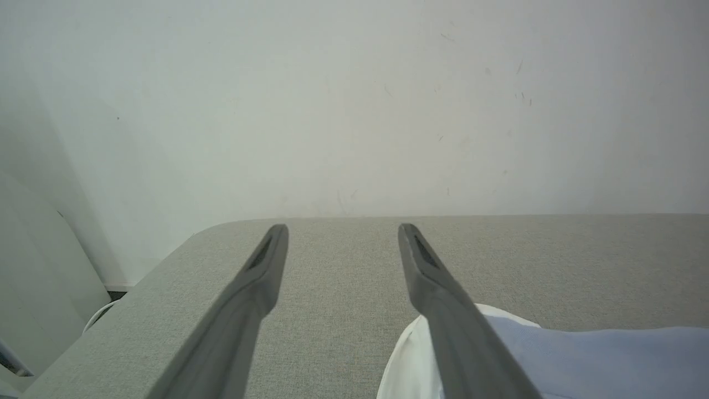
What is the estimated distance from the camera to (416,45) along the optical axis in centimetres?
52.0

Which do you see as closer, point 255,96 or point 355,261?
point 355,261

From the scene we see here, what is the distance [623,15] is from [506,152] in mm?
317

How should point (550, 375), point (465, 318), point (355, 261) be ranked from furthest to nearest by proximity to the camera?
point (355, 261) → point (550, 375) → point (465, 318)

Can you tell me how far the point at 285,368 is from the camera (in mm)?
245

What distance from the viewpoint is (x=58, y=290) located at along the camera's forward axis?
699 millimetres

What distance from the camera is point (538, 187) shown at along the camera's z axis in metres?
0.629

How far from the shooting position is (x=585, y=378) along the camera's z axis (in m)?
0.209

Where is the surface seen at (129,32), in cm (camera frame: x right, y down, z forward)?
(-46.2, -33.3, 54.5)

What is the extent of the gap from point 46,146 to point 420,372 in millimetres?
1007

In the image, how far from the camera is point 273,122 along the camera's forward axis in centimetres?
60.9

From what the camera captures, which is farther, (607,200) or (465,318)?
(607,200)

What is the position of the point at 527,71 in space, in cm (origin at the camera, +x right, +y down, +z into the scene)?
(34.3, -23.9, 52.5)

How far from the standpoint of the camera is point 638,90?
1.713 ft

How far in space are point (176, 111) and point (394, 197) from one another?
0.542 metres

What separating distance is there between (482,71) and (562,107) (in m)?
0.188

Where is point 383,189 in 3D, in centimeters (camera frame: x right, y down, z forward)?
(7.4, -0.8, 66.4)

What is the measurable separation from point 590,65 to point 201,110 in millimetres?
812

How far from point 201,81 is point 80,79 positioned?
0.990 ft

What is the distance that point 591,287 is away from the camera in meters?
0.293

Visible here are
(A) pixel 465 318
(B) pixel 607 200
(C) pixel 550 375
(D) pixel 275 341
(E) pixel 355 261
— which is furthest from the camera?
(B) pixel 607 200

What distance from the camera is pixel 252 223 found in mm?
545

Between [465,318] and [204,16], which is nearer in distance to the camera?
[465,318]
